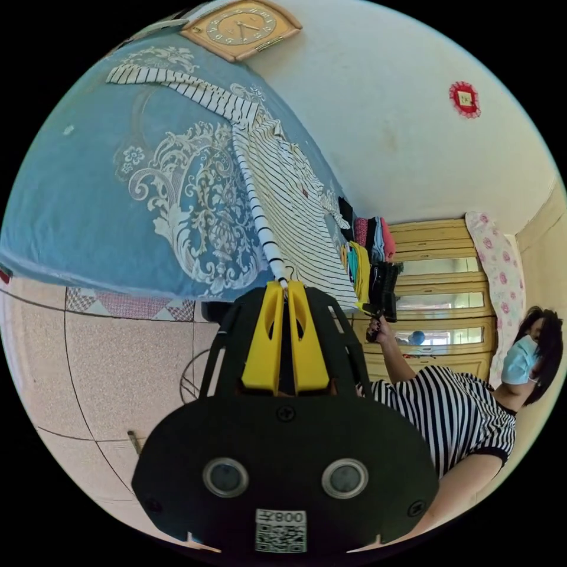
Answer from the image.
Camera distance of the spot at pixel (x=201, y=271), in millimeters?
~299 millimeters
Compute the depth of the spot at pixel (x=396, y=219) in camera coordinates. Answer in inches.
~68.8 inches
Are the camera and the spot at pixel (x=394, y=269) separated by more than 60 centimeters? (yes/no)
yes
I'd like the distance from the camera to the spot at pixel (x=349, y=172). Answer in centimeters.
~115.7 centimeters
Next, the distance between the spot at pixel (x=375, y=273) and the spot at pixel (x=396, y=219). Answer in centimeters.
~101.3 centimeters
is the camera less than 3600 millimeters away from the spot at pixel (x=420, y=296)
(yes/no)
yes
